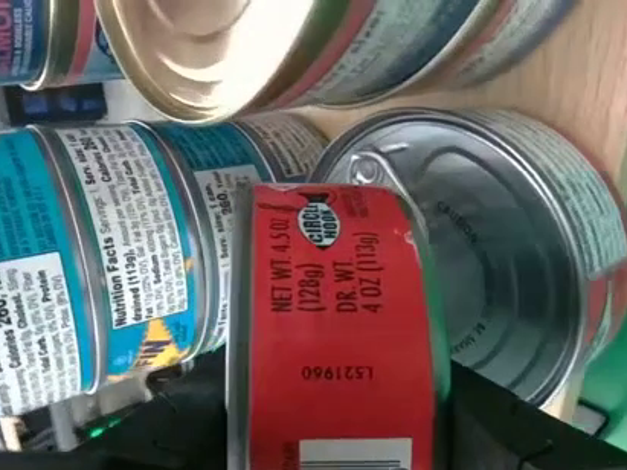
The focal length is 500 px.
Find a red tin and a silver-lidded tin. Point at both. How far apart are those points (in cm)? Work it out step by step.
Red tin: pixel (336, 359), depth ≈ 7.4 cm
Silver-lidded tin: pixel (496, 243), depth ≈ 10.6 cm
Gap across the image ≈ 4.3 cm
Depth gap = 10.6 − 7.4 = 3.2 cm
Straight-line distance = √(gap across the image² + depth gap²) = √(4.3² + 3.2²) = 5.4 cm
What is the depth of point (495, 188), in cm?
10.3
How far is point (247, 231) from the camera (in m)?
0.085
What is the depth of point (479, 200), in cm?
10.6
